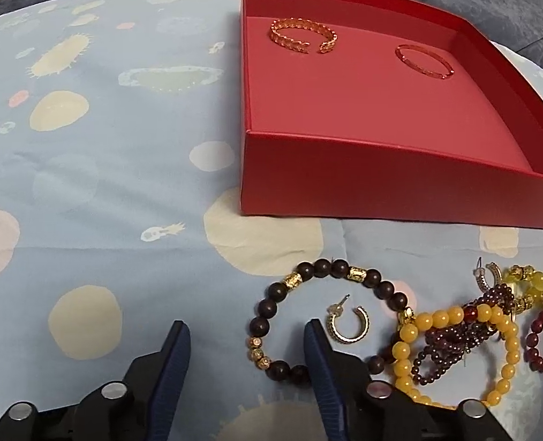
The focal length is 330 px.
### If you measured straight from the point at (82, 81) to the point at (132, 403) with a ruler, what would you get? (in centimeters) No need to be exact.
23

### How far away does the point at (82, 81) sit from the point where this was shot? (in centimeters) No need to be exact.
20

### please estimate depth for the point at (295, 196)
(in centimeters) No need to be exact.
14

